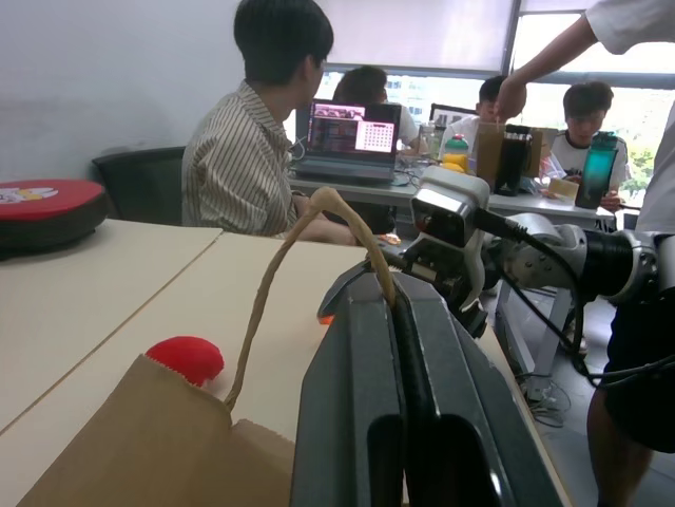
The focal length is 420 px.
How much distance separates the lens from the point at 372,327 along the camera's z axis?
7.0cm

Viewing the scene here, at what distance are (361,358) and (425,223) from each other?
233 millimetres

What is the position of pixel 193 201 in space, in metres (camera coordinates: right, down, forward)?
(-0.310, -0.113, 0.879)

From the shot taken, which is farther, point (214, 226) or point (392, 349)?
point (214, 226)

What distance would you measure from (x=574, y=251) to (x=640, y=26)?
0.72 meters

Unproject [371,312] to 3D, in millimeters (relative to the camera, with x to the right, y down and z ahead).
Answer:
(6, 10, 74)

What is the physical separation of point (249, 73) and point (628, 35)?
76.0 cm

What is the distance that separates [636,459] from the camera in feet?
2.78

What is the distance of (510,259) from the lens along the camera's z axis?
0.36m

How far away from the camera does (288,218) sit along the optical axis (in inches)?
37.46

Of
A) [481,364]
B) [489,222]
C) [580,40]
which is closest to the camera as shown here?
[481,364]

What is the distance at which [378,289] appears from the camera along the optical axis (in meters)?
0.08

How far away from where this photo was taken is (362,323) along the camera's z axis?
2.80 inches

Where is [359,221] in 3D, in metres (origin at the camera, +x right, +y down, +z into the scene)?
(0.005, -0.008, 0.099)

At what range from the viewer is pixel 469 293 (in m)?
0.34

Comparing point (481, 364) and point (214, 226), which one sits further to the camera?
point (214, 226)

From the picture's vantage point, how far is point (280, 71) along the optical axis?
0.88 meters

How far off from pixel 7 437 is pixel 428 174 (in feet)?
1.18

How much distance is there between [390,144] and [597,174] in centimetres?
57.7

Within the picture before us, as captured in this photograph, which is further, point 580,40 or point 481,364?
point 580,40

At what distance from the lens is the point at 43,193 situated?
0.73 meters

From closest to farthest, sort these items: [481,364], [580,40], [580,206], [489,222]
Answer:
1. [481,364]
2. [489,222]
3. [580,40]
4. [580,206]

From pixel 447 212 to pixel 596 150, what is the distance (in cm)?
107.4
